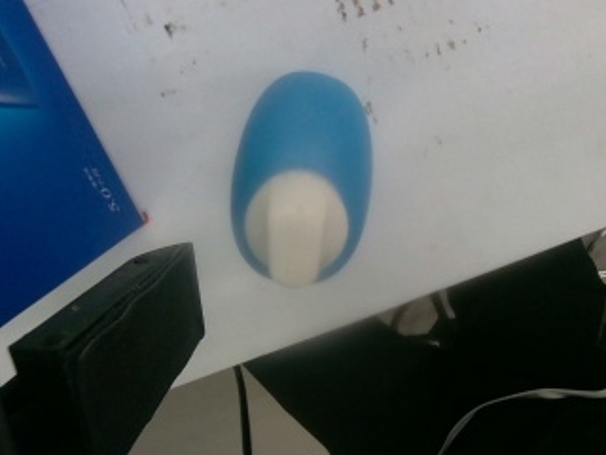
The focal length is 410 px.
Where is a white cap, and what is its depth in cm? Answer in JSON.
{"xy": [298, 224], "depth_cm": 12.4}
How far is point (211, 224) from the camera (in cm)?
31.8
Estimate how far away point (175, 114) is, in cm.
29.3
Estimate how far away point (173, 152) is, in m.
0.300
